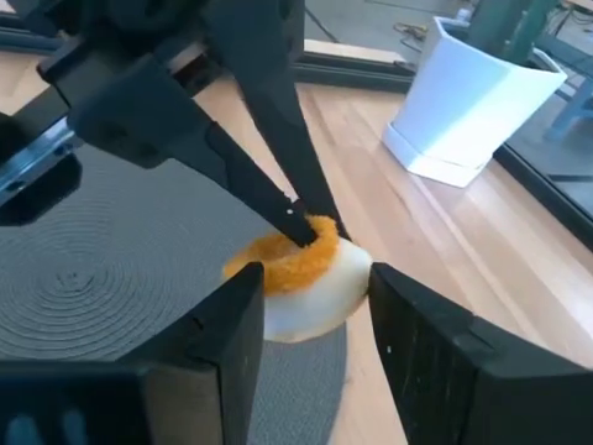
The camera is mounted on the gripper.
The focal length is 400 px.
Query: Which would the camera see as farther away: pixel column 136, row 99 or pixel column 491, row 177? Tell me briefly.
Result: Pixel column 491, row 177, by depth.
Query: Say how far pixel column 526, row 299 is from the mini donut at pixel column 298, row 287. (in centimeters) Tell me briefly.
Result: That's roughly 31.5 cm.
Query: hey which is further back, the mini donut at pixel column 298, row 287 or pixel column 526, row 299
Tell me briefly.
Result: Looks like pixel column 526, row 299.
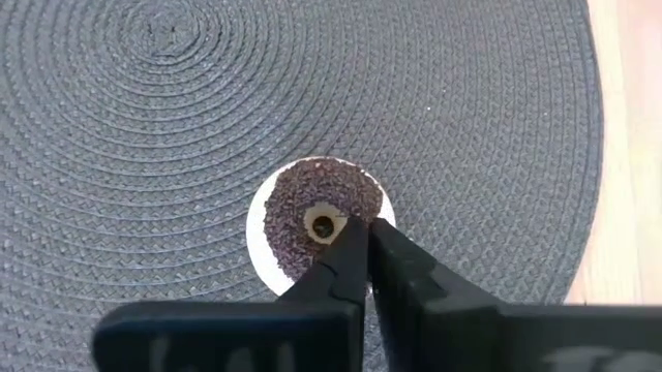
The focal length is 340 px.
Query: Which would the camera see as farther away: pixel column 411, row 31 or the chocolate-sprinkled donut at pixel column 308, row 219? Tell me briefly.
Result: Pixel column 411, row 31, by depth.
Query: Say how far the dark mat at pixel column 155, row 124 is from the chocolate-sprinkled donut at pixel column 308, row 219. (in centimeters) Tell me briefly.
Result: That's roughly 7.0 cm.
